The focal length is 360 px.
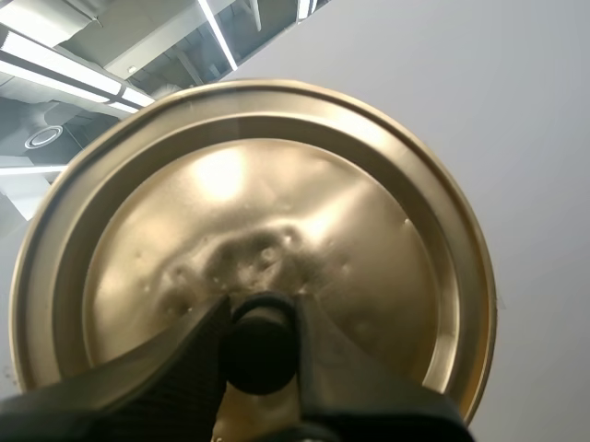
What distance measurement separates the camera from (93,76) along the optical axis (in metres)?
1.192

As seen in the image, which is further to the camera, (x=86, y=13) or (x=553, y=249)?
(x=86, y=13)

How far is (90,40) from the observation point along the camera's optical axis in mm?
2277

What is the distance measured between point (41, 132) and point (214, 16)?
144.2 cm

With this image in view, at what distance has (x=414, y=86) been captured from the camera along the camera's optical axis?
380 millimetres

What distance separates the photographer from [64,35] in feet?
6.803

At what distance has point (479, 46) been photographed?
366mm

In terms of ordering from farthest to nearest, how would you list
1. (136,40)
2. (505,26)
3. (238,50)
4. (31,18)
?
(238,50) → (136,40) → (31,18) → (505,26)

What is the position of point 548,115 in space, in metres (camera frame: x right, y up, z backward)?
(0.249, 0.105, -0.357)

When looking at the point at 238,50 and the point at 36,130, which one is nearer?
the point at 36,130

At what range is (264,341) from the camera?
111mm

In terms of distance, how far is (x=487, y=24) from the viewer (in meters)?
0.364

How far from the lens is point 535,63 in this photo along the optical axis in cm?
35.9

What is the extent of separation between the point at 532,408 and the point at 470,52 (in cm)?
41.1

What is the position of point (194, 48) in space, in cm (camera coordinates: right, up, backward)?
(-79.4, 128.3, -265.4)

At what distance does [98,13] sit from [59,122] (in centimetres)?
69.3

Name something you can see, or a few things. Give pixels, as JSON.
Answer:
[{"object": "flat golden lid", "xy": [259, 203]}]

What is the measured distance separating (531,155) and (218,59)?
2722 mm
